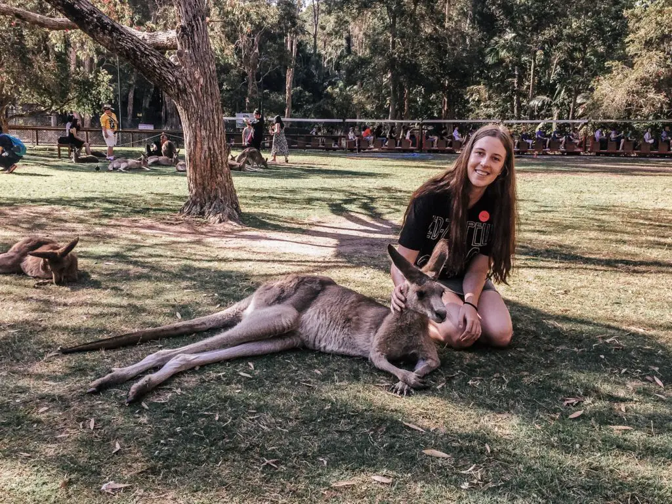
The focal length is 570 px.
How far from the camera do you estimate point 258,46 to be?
40.5 meters

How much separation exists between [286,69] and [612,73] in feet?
82.0

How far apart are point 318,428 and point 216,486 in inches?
25.5

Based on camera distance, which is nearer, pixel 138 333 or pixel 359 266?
pixel 138 333

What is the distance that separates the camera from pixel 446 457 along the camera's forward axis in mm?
2600

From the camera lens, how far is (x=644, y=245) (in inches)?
290

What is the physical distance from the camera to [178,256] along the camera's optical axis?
6316 millimetres

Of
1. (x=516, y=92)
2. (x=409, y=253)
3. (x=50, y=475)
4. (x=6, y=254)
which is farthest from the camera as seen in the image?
(x=516, y=92)

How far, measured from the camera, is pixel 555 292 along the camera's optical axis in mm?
5371

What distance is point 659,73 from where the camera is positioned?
23.6 m

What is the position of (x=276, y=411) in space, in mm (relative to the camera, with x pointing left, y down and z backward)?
(310, 835, -2977)

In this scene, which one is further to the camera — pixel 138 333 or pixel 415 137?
pixel 415 137

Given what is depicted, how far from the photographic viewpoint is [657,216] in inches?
374

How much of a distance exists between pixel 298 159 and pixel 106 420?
20.9 m

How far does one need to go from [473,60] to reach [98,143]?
922 inches

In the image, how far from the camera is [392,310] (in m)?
3.60

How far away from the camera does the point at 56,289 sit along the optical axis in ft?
16.1

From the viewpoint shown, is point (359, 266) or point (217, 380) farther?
point (359, 266)

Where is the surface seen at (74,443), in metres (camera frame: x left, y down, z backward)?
(1.19, 0.87, -2.60)

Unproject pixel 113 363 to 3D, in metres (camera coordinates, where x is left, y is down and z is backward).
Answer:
(1.35, 0.68, -3.45)

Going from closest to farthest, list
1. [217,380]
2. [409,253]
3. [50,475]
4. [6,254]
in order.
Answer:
[50,475]
[217,380]
[409,253]
[6,254]

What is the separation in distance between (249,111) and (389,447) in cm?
4000

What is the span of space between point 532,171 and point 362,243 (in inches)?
508
